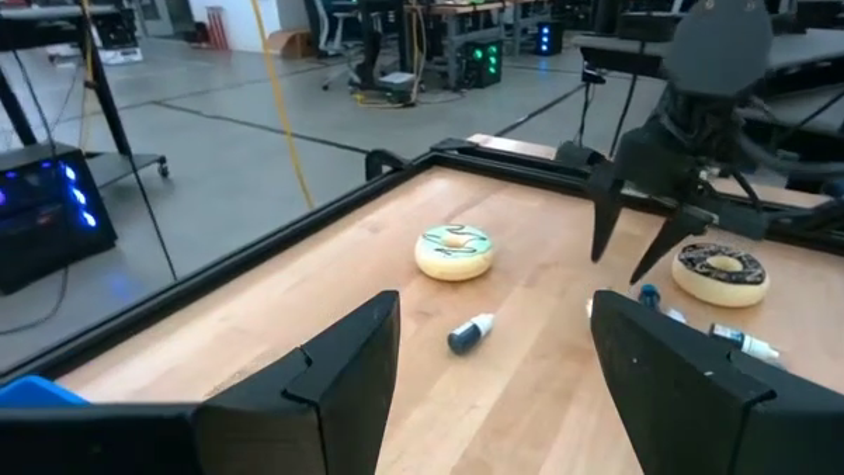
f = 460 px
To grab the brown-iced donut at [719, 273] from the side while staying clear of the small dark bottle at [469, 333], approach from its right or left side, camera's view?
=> right
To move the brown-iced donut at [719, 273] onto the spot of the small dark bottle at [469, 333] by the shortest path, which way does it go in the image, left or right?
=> left
